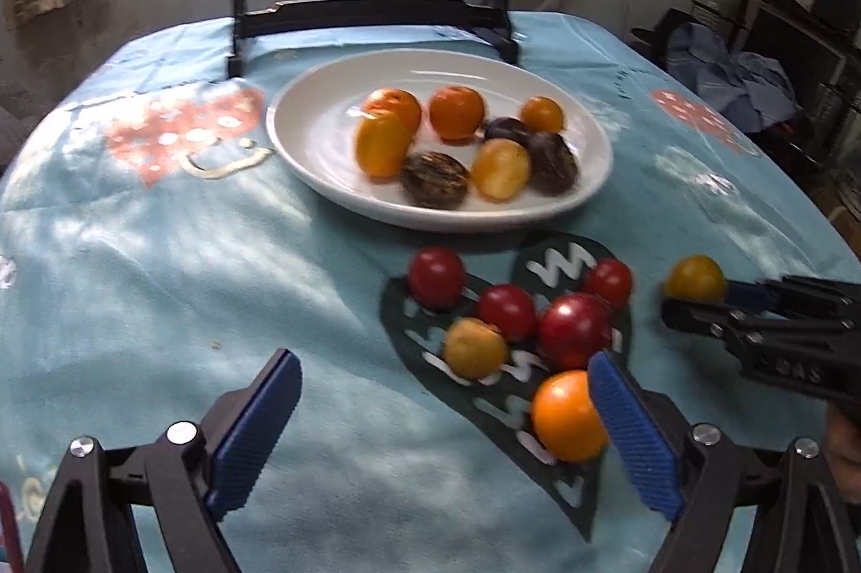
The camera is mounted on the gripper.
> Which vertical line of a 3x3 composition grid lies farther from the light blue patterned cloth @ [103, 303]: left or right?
Right
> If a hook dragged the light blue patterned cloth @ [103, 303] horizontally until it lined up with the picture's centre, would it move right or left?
Right
